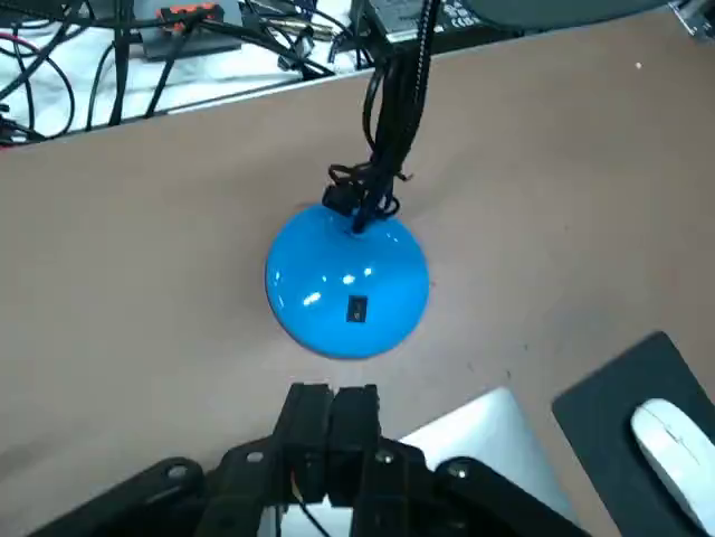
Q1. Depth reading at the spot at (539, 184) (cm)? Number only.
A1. 45.9

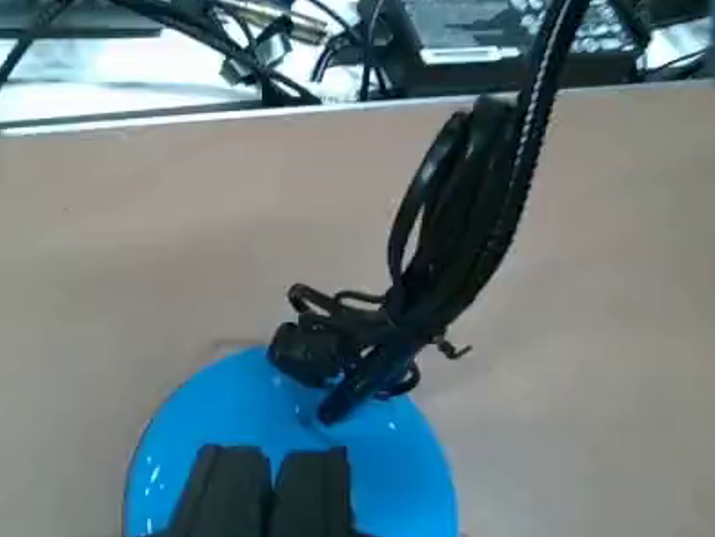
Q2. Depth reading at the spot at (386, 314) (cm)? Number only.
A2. 21.9

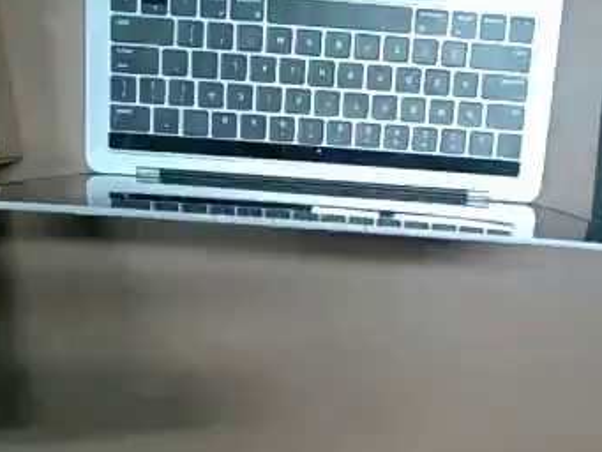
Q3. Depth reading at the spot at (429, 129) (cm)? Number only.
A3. 45.7

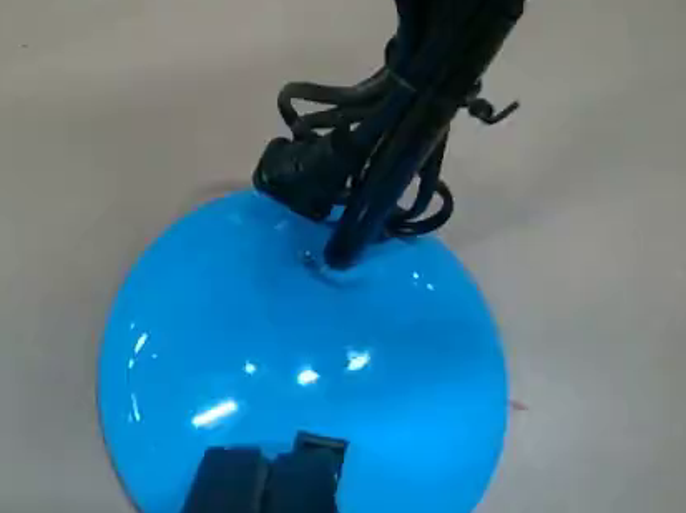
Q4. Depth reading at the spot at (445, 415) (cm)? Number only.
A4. 21.8

